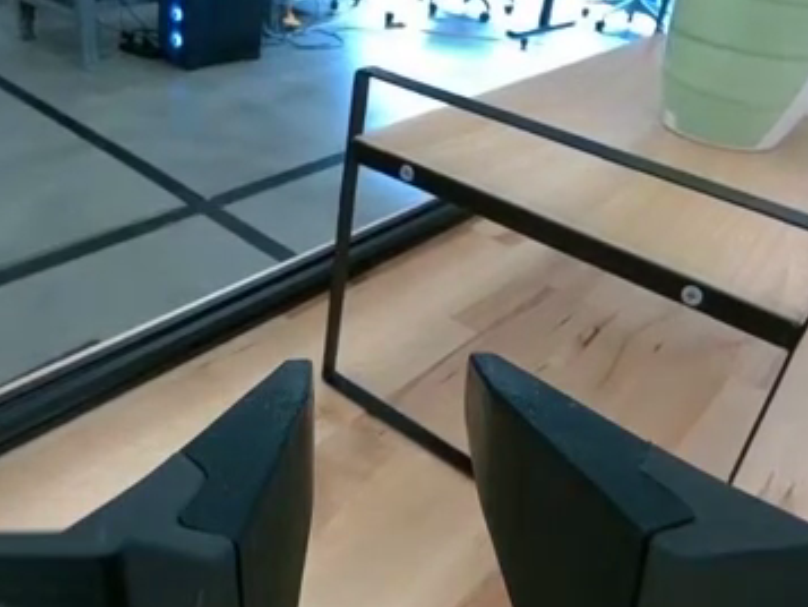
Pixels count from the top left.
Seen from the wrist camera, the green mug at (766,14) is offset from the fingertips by 19.7cm to the right.
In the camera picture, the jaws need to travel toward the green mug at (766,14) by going up.
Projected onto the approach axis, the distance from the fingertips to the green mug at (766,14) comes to 26.2cm.
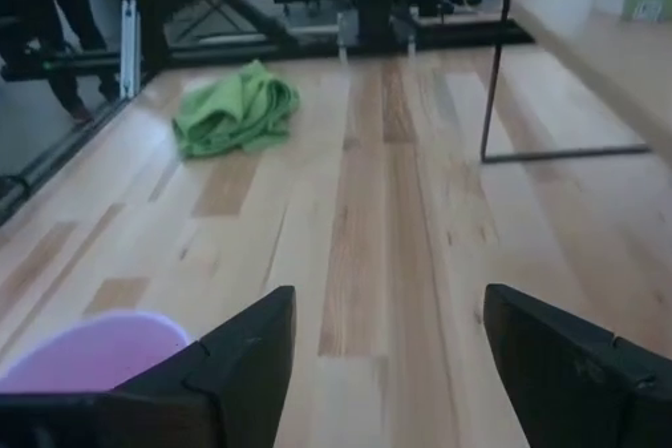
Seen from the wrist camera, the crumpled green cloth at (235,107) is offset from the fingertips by 13.7cm to the left.
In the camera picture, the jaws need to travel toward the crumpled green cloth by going up.
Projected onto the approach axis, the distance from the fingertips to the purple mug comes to 6.1cm.
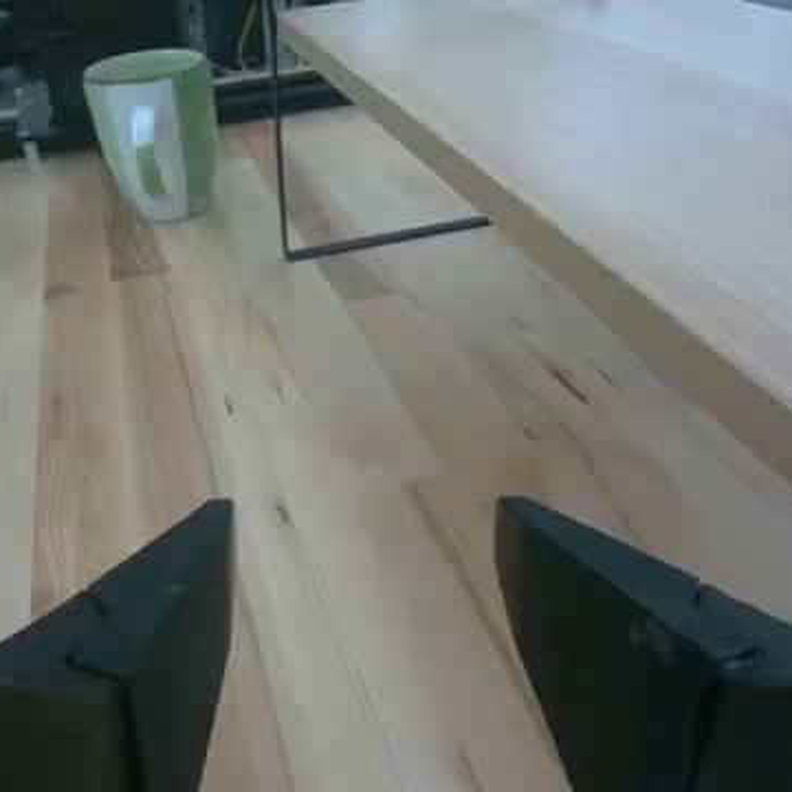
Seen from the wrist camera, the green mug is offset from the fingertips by 10.7cm to the left.
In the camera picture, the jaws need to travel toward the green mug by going up.
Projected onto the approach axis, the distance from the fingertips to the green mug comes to 40.1cm.
